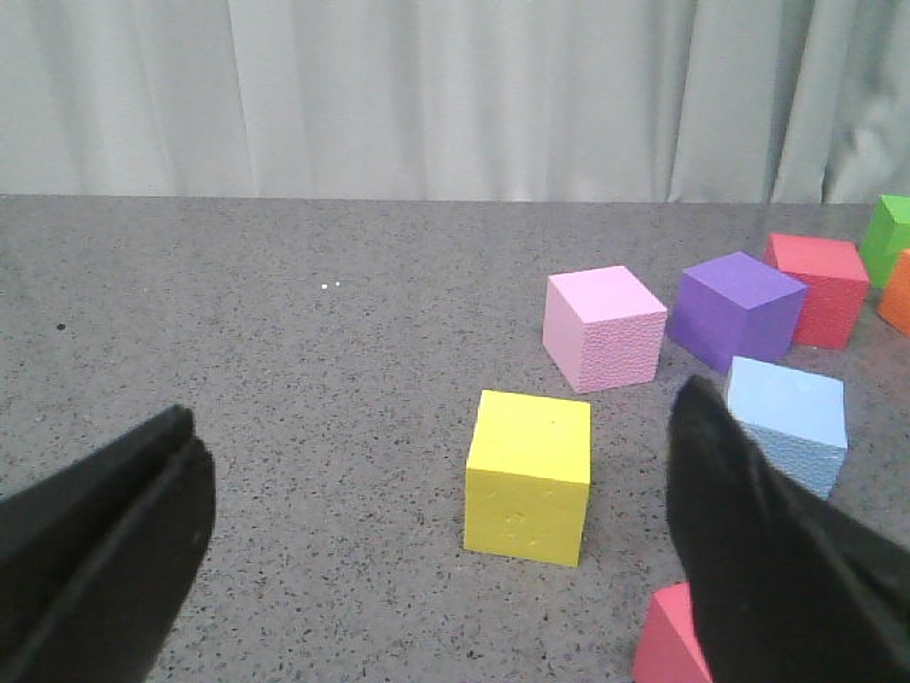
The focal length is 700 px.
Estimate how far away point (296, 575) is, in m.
0.359
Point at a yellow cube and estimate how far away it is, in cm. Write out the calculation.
Position in the image: (529, 458)
Endpoints: (516, 555), (539, 397)
Span in the image = sqrt((539 - 516)^2 + (555 - 397)^2) = 160 px
Actual span: about 8.2 cm
Distance from the camera = focal length * actual span / span in the image = 700 * 8.2 / 160 = 35.9 cm
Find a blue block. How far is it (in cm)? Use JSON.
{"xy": [791, 409], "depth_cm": 38.0}
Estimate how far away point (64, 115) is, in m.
0.713
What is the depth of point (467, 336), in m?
0.536
